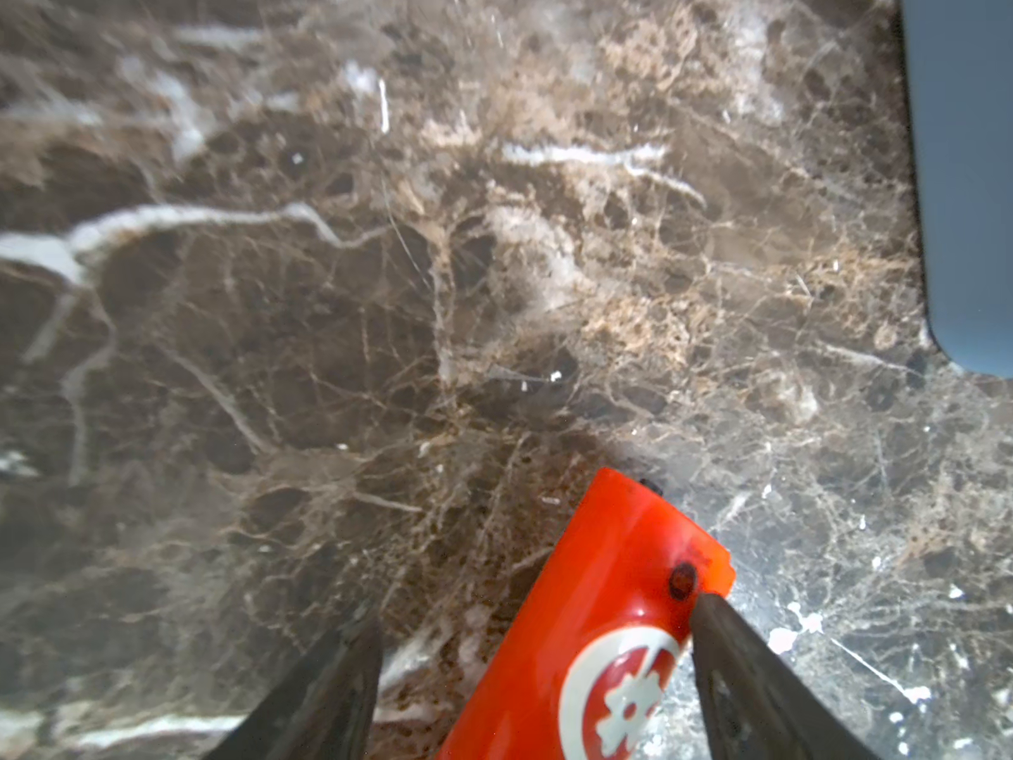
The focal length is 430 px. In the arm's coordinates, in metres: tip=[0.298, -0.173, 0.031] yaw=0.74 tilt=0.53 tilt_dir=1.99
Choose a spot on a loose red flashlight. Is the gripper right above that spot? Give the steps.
Loose red flashlight: pixel (596, 593)
Spot straight below the gripper: (536, 620)
Error right in the image ≈ 0.011 m
Error up in the image ≈ 0.009 m
Image right, in the arm's axes = (cos(yaw), sin(yaw)) = (cos(0.74), sin(0.74)) = (0.738, 0.674)
Image up, in the arm's axes = (-sin(yaw), cos(yaw)) = (-0.674, 0.738)
Move = error right × image right + error up × image up = 0.011 × (0.738, 0.674) + 0.009 × (-0.674, 0.738) = (0.002, 0.014) m
Target = tip + move = (0.298, -0.173) + (0.002, 0.014) = (0.300, -0.159) m
Length of the move = √(0.002² + 0.014²) = 0.014 m
Lined up (within 0.02 m)? 0.014 < 0.02, so yes
